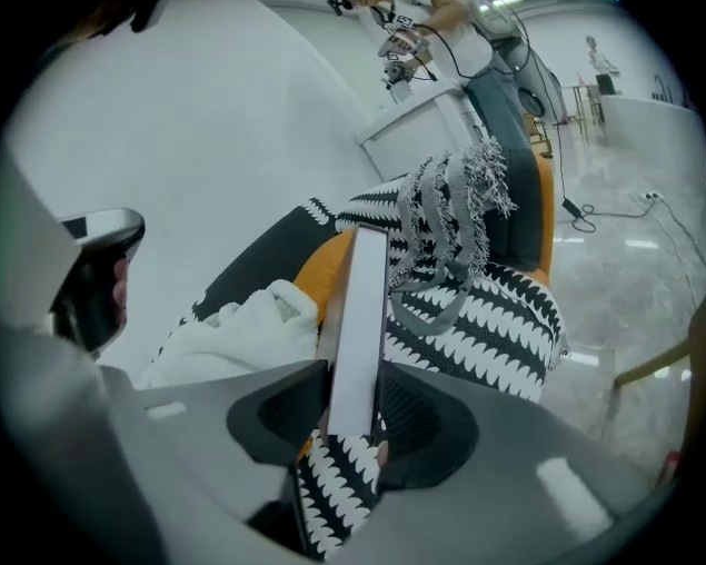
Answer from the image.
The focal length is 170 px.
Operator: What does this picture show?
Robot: A gripper holds a slim, flat object with a pale face above a sofa covered in black-and-white patterned fabric.
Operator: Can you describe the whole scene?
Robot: A gripper with dark jaw pads holds a slim, pale-faced object in front of a sofa with black-and-white patterned fabric, an orange cushion and a crumpled white cloth. Another hand-held device is partly visible on the left, and someone's arm is near some equipment at the top. The room has pale walls and a shiny grey floor with cables on it.
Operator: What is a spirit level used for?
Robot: It is used to check whether a surface is perfectly horizontal or vertical.
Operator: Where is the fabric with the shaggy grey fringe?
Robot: It is lying on the sofa, on top of the black-and-white patterned fabric.
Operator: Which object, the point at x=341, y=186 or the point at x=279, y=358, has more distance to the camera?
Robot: point at x=341, y=186
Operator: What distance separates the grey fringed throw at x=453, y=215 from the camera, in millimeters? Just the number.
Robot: 252
